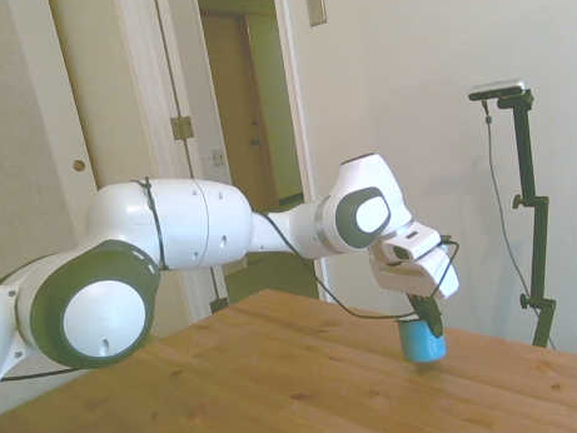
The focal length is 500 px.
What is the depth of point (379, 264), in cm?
90.2
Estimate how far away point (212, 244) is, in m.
0.558
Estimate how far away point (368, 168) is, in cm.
76.7
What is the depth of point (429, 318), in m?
0.858
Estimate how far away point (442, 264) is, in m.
0.765
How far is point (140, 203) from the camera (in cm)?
51.3
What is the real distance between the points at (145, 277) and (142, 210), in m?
0.077
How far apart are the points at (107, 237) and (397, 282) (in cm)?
51.1
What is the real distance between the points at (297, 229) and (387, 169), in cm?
17.1
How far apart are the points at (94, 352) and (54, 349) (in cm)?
3.1
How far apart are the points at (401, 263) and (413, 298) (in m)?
0.087
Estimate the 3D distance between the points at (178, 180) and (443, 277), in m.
0.418
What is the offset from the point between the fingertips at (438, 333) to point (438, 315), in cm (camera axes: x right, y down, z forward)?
-0.4, -3.4, -1.8
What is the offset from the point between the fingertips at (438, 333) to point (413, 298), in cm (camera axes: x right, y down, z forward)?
-4.7, -6.4, -1.4
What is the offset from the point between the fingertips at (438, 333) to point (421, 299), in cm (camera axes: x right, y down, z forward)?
-3.7, -6.5, -3.3
